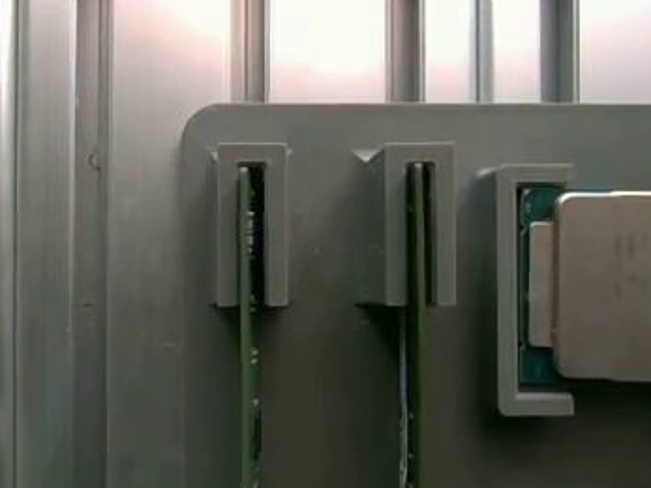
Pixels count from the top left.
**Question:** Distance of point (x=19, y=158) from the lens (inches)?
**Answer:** 7.1 inches

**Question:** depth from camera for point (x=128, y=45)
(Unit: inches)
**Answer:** 7.3 inches

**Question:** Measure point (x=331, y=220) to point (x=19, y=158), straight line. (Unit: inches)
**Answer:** 3.1 inches

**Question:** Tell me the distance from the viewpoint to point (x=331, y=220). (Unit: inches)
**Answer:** 7.2 inches

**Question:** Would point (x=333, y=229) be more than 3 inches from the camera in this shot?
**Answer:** Yes

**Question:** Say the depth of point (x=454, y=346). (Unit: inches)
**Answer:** 7.3 inches

